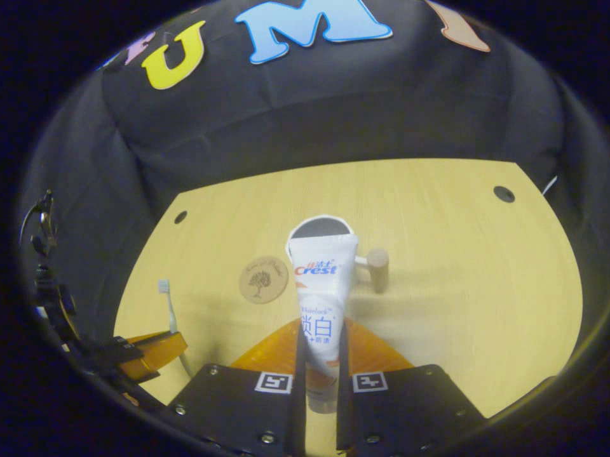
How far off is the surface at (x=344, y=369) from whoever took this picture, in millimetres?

78mm.

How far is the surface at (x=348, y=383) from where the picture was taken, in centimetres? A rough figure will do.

6cm.

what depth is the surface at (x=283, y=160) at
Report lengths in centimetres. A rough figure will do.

58cm.

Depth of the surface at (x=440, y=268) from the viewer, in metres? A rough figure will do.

0.24m.

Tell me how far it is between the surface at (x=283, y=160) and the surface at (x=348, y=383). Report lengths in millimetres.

599mm.

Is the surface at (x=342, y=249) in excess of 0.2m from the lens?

No.

